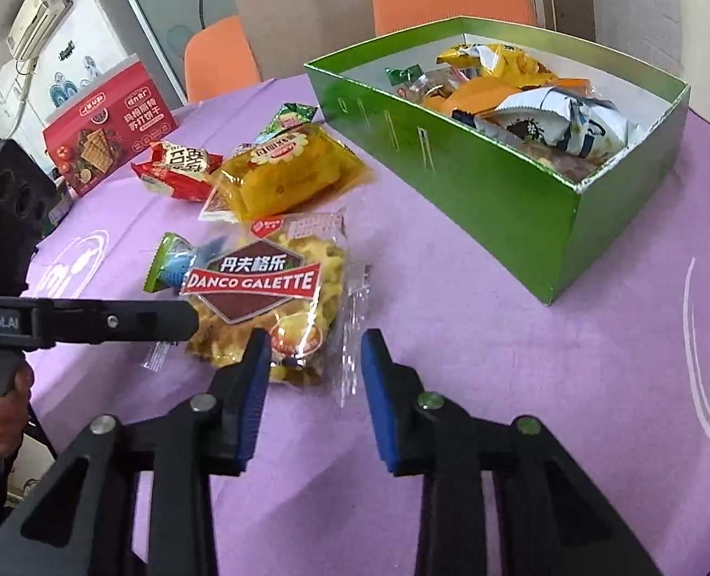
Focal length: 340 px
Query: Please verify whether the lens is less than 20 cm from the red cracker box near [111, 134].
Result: No.
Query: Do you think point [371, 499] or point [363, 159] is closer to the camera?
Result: point [371, 499]
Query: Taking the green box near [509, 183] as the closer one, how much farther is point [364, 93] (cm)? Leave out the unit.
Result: 6.8
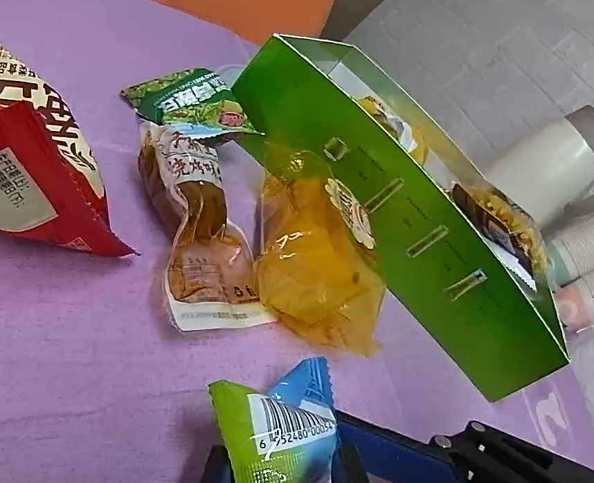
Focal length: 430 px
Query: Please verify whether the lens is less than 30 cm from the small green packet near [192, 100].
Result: Yes.
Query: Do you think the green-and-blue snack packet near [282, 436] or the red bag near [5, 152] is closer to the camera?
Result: red bag
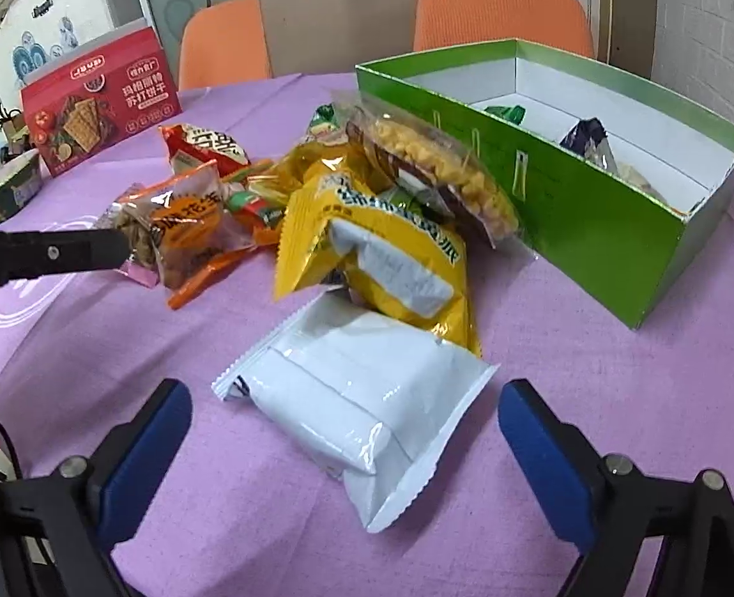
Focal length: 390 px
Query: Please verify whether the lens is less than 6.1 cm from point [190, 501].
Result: No.
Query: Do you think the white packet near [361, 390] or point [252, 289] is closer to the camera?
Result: white packet near [361, 390]
